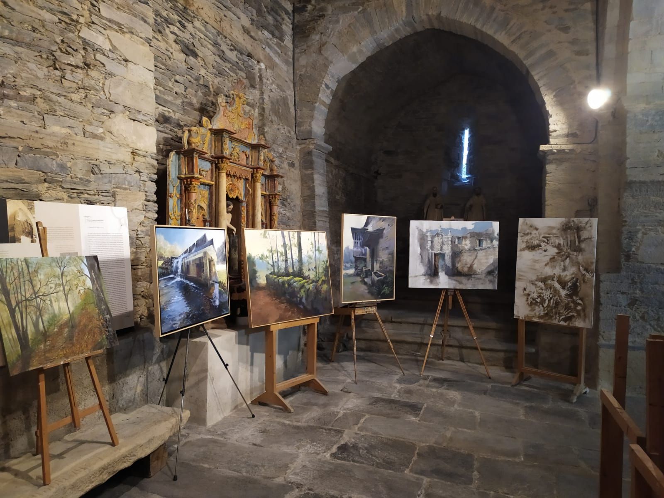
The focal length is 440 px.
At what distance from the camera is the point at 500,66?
6891mm

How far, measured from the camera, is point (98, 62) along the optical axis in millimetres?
2932

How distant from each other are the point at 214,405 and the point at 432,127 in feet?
21.6

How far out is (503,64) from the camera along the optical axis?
22.2 ft

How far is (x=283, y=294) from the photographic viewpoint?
3.62m

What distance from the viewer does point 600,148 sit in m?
4.32

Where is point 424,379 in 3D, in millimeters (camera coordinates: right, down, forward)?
(923, 1299, 4367)

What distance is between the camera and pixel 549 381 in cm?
435

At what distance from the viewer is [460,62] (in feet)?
23.7

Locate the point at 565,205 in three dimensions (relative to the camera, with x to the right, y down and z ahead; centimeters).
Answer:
(239, -45, 450)

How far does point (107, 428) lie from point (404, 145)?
718cm

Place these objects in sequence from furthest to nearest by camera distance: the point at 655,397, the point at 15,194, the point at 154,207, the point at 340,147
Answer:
the point at 340,147, the point at 154,207, the point at 15,194, the point at 655,397

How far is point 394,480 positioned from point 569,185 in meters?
3.47

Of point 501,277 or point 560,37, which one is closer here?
point 560,37

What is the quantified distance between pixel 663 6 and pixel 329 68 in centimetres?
338

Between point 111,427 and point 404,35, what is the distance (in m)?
5.27

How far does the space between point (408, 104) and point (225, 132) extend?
5.24m

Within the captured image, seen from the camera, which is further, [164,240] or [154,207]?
[154,207]

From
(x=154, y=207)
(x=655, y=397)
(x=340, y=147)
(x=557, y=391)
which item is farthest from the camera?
(x=340, y=147)

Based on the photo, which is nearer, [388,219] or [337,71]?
[388,219]

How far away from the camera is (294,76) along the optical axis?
5668 mm

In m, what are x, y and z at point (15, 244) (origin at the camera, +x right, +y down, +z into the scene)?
(-1.62, -0.02, 2.25)

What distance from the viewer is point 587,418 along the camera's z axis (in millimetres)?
3445
